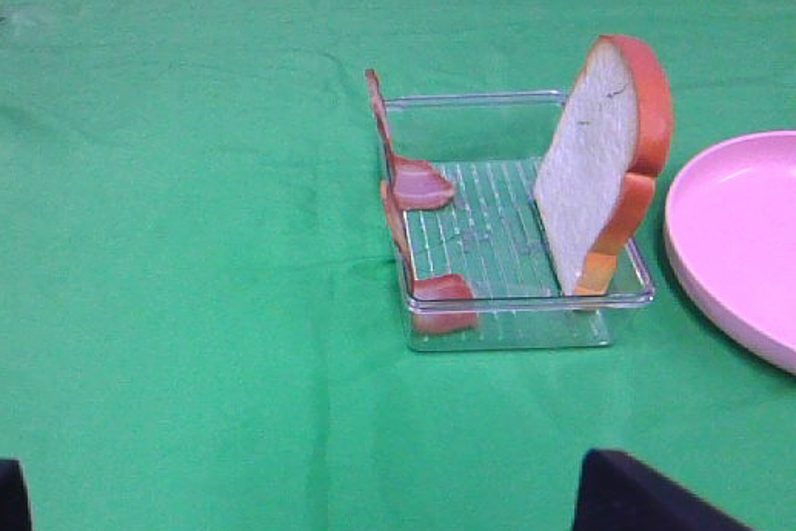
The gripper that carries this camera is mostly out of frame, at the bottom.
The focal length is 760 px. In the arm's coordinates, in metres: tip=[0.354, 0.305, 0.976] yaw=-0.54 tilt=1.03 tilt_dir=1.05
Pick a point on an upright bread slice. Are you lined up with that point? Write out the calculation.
Upright bread slice: at (599, 157)
Where the gripper would land, going straight down: below the image
Error right in the image: about 0.161 m
Error up in the image: about 0.272 m
Image right, in the arm's axes = (cos(yaw), sin(yaw)) = (cos(-0.54), sin(-0.54)) = (0.858, -0.514)
Image up, in the arm's axes = (-sin(yaw), cos(yaw)) = (0.514, 0.858)
Move = error right * image right + error up * image up = 0.161 * (0.858, -0.514) + 0.272 * (0.514, 0.858) = (0.278, 0.151) m
Target = tip + move = (0.354, 0.305) + (0.278, 0.151) = (0.632, 0.456) m
Distance to move = sqrt(0.278^2 + 0.151^2) = 0.316 m
Lined up (within 0.02 m)? 0.316 >= 0.02, so no
